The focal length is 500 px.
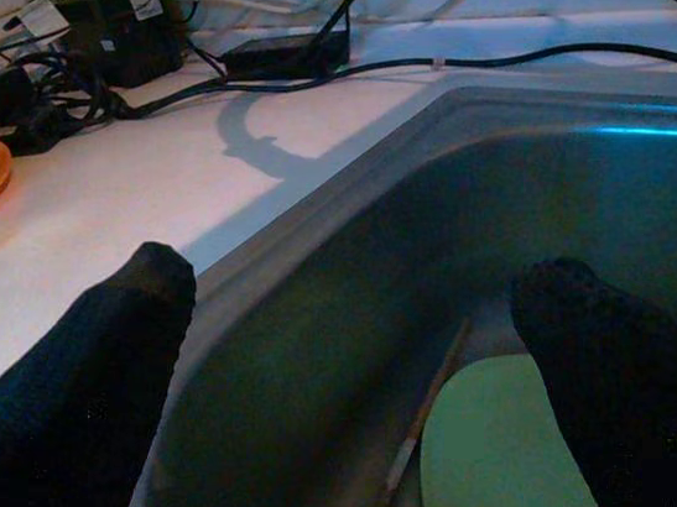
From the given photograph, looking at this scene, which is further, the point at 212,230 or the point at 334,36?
the point at 334,36

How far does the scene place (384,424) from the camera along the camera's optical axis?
328 mm

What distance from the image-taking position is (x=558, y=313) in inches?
3.42

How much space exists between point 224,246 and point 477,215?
17.4 cm

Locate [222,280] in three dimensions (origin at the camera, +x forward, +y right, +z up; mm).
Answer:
(239, -56, -13)

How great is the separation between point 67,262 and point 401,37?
0.35 m

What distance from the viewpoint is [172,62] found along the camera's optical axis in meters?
0.62

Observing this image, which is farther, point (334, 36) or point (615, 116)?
point (334, 36)

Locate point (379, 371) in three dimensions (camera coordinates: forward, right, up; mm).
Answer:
(328, 27, -77)

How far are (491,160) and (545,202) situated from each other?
0.154 ft

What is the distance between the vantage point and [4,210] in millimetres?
361

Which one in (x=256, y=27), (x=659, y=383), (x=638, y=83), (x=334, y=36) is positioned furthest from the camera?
(x=256, y=27)

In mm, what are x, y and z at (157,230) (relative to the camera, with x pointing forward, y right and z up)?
(291, -108, 14)

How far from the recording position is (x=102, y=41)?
57.4 cm

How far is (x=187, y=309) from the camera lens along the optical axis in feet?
0.30

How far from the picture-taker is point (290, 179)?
0.32 metres

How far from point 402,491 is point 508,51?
34.2 cm

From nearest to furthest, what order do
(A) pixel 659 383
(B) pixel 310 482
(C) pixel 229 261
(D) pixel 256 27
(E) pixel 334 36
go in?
(A) pixel 659 383 < (C) pixel 229 261 < (B) pixel 310 482 < (E) pixel 334 36 < (D) pixel 256 27

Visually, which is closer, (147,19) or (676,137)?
(676,137)

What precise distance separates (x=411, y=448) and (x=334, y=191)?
174 millimetres

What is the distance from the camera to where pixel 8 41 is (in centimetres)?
65.7

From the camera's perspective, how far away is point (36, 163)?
0.44 m

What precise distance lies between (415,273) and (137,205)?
19.0 cm
